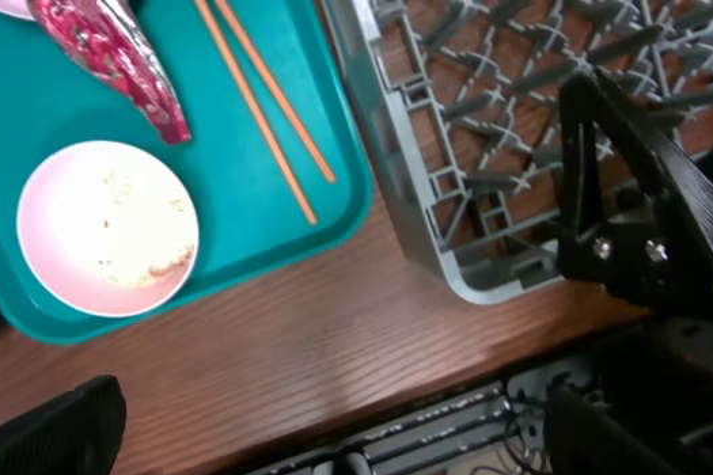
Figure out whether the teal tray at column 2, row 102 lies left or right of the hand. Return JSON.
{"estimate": "left"}
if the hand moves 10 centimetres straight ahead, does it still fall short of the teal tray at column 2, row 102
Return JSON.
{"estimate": true}
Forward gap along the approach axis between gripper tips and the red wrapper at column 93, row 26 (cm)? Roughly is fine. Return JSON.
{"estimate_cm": 24}
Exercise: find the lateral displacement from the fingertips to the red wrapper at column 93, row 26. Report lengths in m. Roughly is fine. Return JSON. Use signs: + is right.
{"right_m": -0.16}
